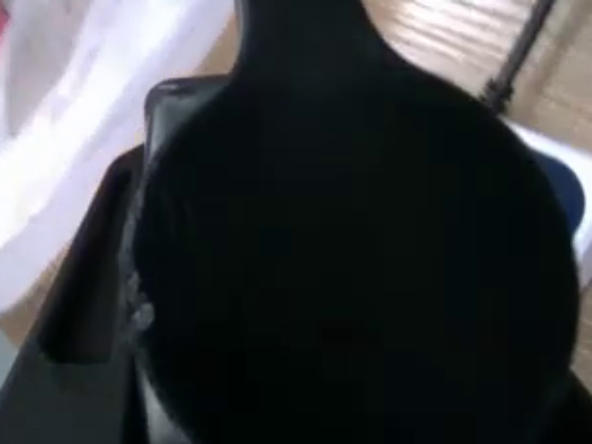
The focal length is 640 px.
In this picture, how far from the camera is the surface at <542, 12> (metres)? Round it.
~0.20 metres
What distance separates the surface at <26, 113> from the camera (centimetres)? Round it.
~29 centimetres
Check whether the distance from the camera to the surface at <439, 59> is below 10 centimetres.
no
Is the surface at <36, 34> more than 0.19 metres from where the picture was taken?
yes
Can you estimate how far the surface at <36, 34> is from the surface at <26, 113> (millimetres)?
~39 millimetres
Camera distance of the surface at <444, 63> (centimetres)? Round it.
~21 centimetres
